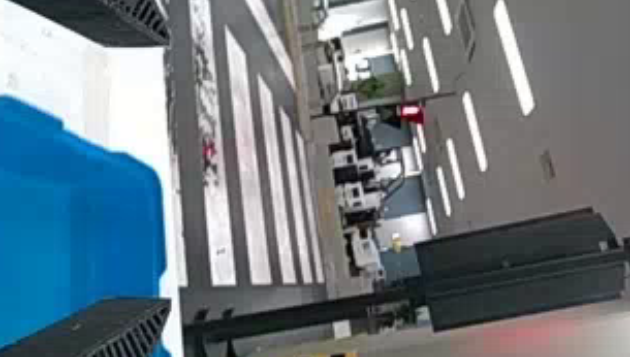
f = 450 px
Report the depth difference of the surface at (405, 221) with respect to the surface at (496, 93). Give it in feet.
It's 11.5ft deeper.
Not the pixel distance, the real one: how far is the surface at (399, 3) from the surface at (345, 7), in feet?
It's about 3.2ft.
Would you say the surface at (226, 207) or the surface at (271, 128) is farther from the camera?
I'd go with the surface at (271, 128).
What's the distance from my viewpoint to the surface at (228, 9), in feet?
The camera is 13.6ft from the surface at (228, 9).
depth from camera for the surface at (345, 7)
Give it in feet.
Estimated at 26.1ft.
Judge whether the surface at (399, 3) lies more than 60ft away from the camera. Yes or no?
No
